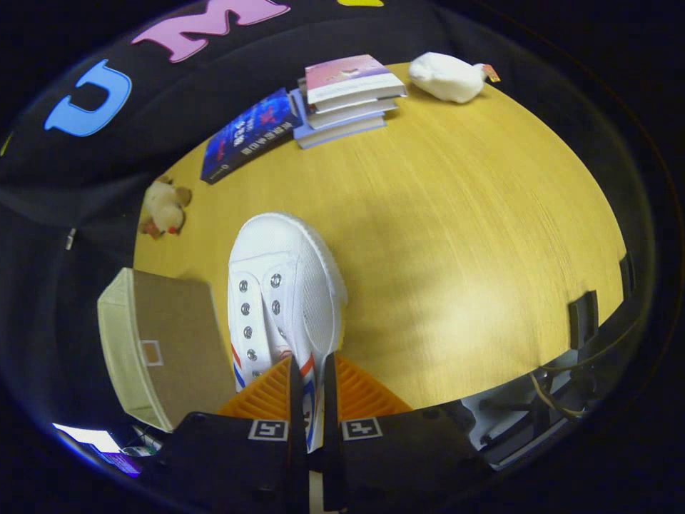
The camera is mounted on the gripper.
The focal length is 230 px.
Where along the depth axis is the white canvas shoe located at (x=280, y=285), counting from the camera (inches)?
~5 inches
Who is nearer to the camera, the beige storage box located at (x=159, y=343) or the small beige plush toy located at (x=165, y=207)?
The beige storage box
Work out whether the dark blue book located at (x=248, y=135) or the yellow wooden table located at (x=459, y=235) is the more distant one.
The dark blue book
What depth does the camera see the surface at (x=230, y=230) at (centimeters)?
~39 centimeters
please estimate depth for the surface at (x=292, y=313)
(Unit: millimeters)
~125 millimeters
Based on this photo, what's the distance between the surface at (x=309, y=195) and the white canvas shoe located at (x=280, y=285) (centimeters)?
~25 centimeters
